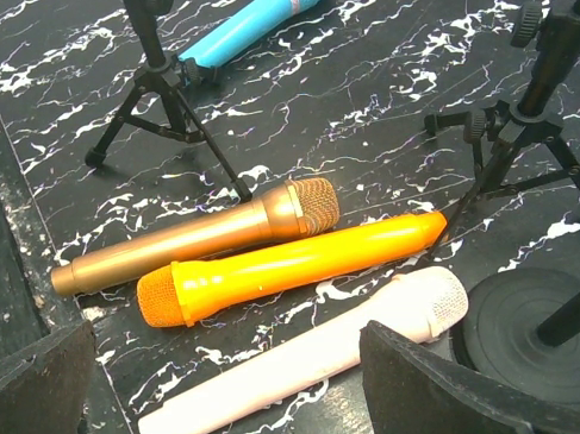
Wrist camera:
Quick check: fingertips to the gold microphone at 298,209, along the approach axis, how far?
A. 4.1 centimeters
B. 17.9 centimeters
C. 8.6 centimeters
B
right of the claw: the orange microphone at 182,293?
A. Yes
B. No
B
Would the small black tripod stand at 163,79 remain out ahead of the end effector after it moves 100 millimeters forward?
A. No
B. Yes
B
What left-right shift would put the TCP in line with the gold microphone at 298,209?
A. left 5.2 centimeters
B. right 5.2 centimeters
B
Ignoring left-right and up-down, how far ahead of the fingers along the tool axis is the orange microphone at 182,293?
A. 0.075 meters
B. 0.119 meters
B
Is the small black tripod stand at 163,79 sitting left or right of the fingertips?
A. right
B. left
B
